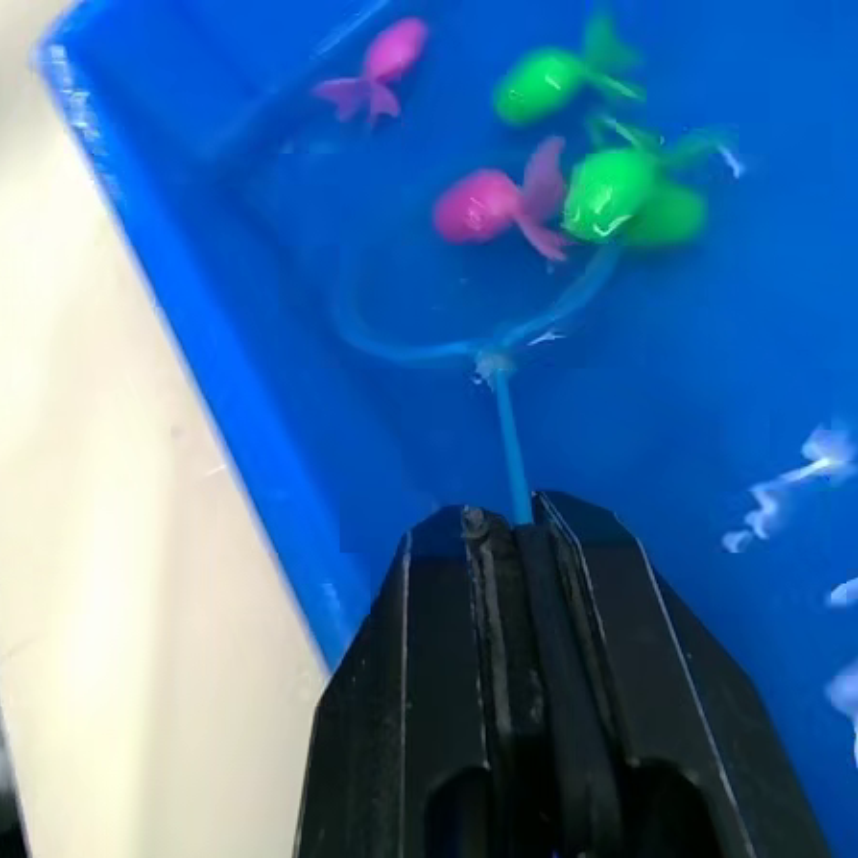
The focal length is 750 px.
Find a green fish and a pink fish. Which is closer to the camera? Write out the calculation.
Green fish: at (546, 81), depth ~ 18.4 cm
Pink fish: at (396, 48), depth ~ 21.6 cm
Depths: 18.4 < 21.6
Closer: green fish
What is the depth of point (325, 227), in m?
0.201
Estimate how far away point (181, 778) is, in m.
0.187
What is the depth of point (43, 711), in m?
0.212
